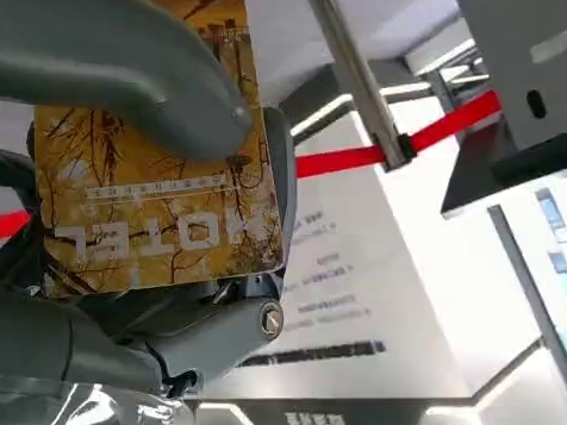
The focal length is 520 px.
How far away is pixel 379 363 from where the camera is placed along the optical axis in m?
3.43

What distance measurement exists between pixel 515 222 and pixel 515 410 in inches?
54.45

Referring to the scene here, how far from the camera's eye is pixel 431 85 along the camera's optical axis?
382.4cm

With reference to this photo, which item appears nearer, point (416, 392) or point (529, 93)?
point (529, 93)

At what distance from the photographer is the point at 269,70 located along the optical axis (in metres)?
2.93

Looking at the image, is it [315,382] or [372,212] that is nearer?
[372,212]

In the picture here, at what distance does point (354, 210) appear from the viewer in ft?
10.91

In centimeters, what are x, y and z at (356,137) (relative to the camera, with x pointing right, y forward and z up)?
(43.7, 319.8, 46.0)

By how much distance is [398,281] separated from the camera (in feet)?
10.49

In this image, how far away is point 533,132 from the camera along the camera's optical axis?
886 mm

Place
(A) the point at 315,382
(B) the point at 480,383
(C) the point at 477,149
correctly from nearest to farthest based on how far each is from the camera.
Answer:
(C) the point at 477,149
(B) the point at 480,383
(A) the point at 315,382

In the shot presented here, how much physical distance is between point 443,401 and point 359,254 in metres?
0.99

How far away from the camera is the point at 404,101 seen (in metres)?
3.58

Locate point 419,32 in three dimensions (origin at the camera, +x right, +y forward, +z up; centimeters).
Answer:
(85.7, 334.4, 114.6)

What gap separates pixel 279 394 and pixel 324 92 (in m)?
2.51

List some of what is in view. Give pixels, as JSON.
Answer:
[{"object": "card", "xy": [155, 150]}]

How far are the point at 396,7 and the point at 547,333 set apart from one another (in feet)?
7.72

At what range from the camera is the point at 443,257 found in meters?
3.26
